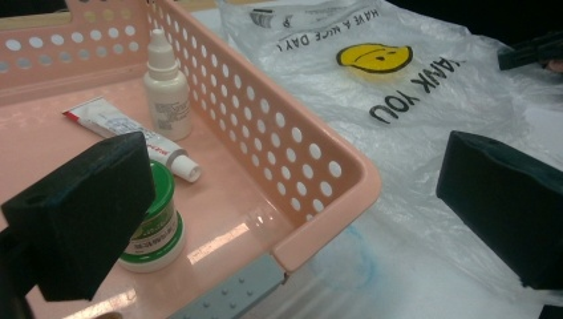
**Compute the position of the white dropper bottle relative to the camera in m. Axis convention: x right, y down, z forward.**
(-0.082, -0.057, 0.202)

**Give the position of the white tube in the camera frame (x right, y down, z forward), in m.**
(-0.147, -0.036, 0.227)

